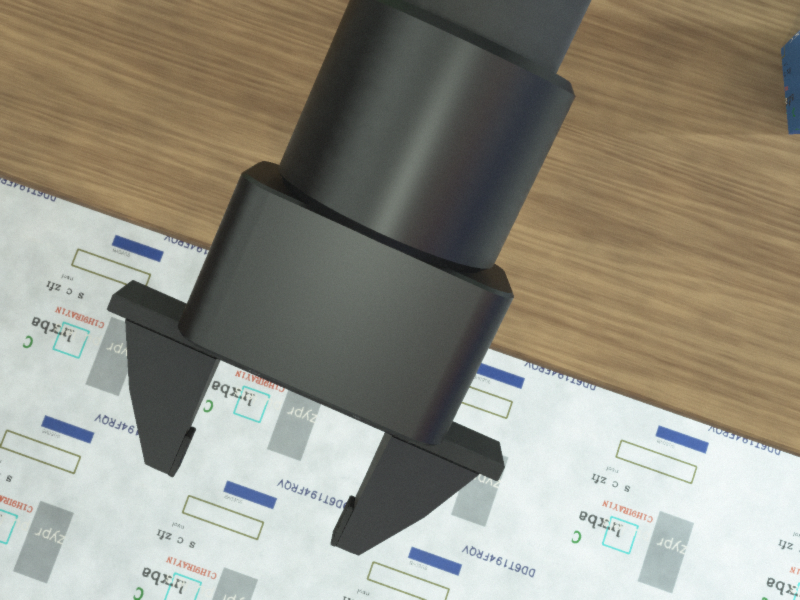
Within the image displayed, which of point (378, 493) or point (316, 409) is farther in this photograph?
point (316, 409)

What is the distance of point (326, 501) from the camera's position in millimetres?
1494

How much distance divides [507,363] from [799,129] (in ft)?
2.702

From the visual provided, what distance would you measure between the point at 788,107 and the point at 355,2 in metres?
0.535

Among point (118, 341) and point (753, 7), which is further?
point (118, 341)

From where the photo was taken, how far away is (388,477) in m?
0.333

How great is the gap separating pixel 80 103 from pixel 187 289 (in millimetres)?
798

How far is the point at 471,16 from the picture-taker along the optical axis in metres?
0.283

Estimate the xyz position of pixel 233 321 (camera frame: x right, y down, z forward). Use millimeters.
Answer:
(-49, 6, 305)

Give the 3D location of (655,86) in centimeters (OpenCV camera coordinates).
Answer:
(18.4, -15.3, 74.9)

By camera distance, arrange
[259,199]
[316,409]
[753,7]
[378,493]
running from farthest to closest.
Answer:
[316,409]
[753,7]
[378,493]
[259,199]

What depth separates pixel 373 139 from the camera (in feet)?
0.933

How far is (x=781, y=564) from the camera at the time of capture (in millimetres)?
1486

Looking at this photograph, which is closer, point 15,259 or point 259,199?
point 259,199

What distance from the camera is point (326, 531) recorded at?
1.489m

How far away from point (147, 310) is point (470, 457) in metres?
0.110

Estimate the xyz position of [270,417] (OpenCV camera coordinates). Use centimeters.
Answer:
(-18.7, 17.0, 150.8)

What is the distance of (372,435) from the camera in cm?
150.6

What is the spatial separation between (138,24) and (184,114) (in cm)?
7.5

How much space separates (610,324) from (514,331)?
0.067 meters

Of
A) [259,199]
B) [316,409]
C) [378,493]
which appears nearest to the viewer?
[259,199]

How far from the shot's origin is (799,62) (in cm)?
72.0

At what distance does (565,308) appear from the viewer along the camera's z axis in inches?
28.73
